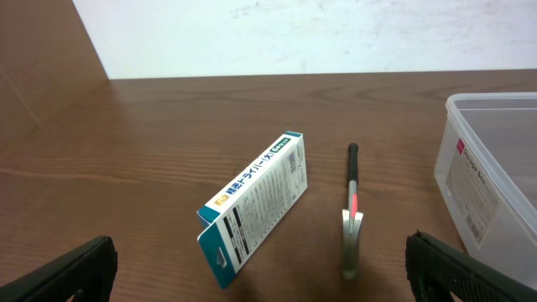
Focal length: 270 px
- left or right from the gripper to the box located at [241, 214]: left
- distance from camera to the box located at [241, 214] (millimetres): 230
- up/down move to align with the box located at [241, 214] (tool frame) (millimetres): down by 77
